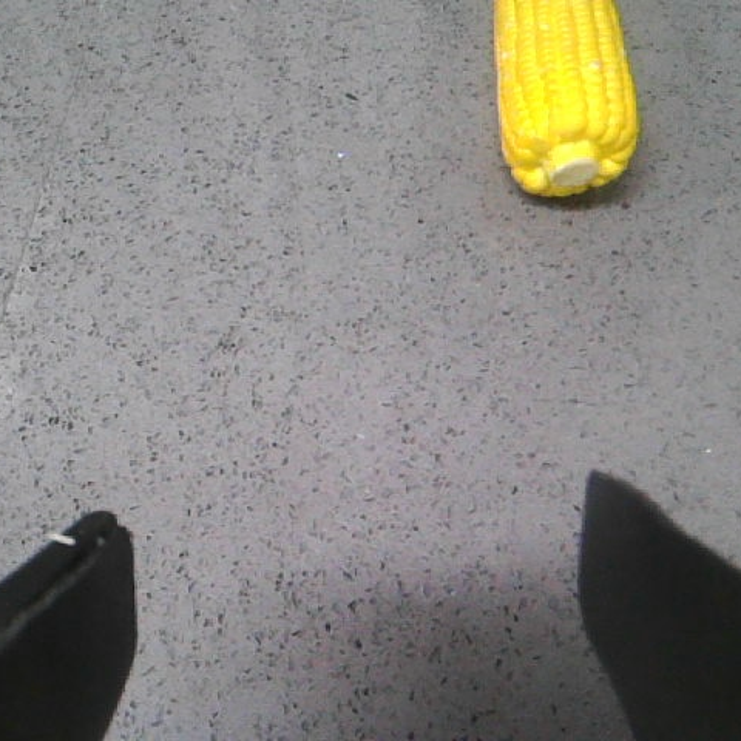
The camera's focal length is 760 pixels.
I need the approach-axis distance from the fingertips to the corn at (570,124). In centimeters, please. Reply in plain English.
Counting only the direction the gripper points, the corn at (570,124) is ahead of the jaw tips by 18.8 centimeters.
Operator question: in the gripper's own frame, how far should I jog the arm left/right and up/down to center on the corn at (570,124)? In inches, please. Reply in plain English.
Aligning the claw with the corn at (570,124) in the end effector's frame takes 3.0 inches right and 2.0 inches up.
